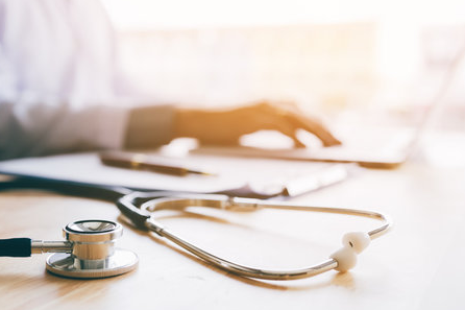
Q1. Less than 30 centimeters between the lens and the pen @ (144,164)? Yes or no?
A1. No

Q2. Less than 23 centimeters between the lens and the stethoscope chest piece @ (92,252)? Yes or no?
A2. No

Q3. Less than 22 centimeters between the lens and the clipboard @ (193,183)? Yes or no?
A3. No

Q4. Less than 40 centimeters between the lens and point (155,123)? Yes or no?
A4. No

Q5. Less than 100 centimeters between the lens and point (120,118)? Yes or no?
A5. Yes

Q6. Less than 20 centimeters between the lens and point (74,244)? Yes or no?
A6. No

